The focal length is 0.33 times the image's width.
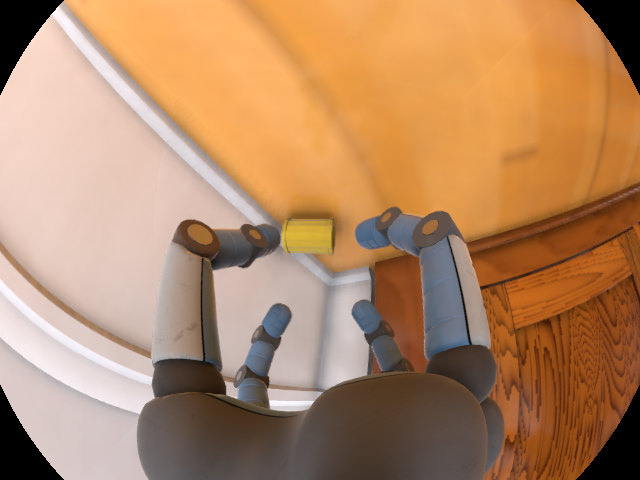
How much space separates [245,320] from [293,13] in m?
0.305

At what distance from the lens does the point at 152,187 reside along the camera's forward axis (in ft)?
0.525

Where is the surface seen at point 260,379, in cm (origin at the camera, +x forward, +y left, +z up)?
(13.2, 4.5, -10.6)

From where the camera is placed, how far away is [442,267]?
66 mm

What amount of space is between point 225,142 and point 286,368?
295 millimetres

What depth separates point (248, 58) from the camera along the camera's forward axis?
0.419ft

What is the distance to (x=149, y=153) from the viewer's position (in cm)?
15.8

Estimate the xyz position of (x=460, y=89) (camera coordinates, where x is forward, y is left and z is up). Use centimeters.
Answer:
(12.3, -12.3, 13.2)

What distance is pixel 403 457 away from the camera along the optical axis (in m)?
0.015

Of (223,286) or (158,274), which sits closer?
(158,274)

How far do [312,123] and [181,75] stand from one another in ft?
0.491

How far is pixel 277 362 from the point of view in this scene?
242 millimetres

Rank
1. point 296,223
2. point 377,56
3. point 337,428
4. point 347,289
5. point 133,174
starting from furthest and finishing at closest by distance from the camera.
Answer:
point 347,289 > point 296,223 > point 133,174 > point 377,56 > point 337,428

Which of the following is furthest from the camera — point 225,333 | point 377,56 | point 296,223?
point 296,223

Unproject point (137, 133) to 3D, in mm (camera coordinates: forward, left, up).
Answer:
(144, 194, 113)

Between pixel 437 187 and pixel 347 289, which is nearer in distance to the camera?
pixel 437 187

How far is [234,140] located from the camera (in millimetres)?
199

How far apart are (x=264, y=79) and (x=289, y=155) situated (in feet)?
0.281

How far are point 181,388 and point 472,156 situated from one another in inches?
10.65

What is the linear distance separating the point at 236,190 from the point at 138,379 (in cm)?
23.6

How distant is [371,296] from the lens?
0.344m

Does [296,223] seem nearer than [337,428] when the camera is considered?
No

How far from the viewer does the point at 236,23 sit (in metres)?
0.099
